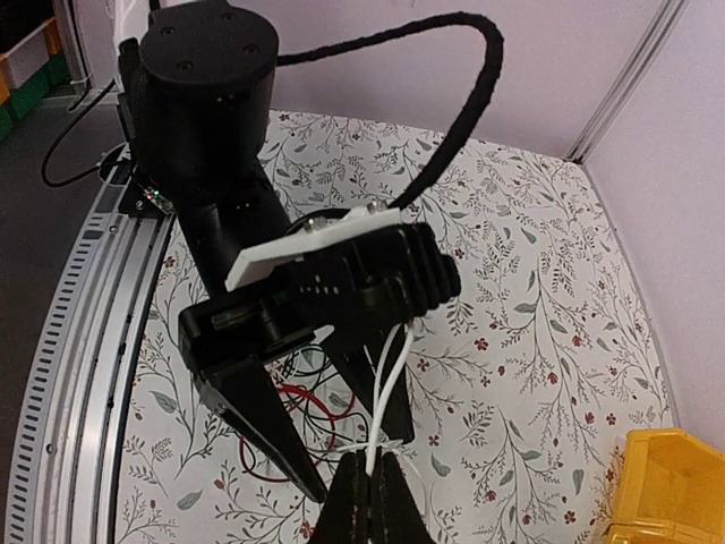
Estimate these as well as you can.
### For this image, determine the depth of the surface at x=148, y=353.
(a) 738mm
(b) 353mm
b

### dist the surface at x=560, y=168 to the surface at x=138, y=433?
(a) 1131mm
(b) 784mm
(c) 1633mm
(d) 543mm
b

### Depth estimate for the surface at x=138, y=433, please.
(a) 307mm
(b) 828mm
(c) 504mm
a

### From this vantage point, how far off is the surface at x=560, y=168?
(a) 668mm
(b) 1186mm
a

### Guess how far the surface at x=585, y=383 is from the lens.
(a) 424mm
(b) 906mm
(c) 1935mm
a

